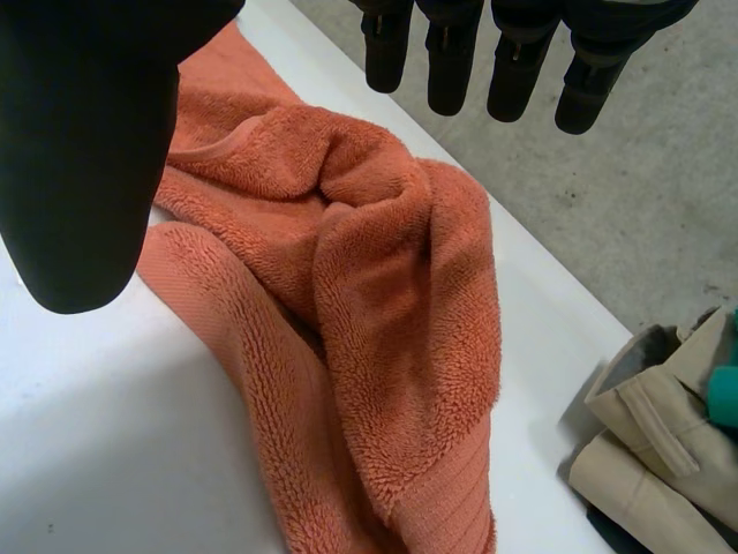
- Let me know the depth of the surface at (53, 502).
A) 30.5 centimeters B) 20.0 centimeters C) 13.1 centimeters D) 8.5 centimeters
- C) 13.1 centimeters
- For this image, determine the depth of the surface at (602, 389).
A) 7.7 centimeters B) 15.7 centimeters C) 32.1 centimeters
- C) 32.1 centimeters
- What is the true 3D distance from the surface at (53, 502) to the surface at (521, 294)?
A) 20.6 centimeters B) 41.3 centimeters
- B) 41.3 centimeters
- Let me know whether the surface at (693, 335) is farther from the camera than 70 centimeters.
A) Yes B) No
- B) No
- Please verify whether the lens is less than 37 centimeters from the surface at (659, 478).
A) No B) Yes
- B) Yes
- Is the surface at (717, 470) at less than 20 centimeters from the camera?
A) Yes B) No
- B) No
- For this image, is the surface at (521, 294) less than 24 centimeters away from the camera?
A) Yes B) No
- B) No
